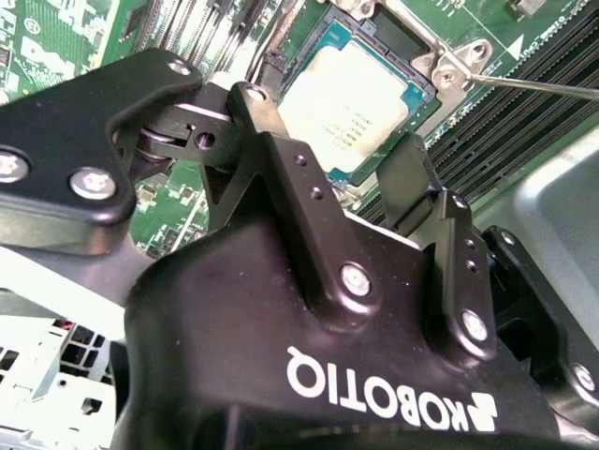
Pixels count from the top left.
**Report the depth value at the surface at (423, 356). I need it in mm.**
65 mm.

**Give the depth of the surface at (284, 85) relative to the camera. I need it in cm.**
14.0 cm.

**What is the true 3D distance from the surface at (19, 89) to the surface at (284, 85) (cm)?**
11.1 cm.

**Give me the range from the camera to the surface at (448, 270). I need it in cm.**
7.8 cm.

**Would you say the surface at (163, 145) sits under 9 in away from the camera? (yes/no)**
Yes.

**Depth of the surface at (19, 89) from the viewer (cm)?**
15.1 cm.

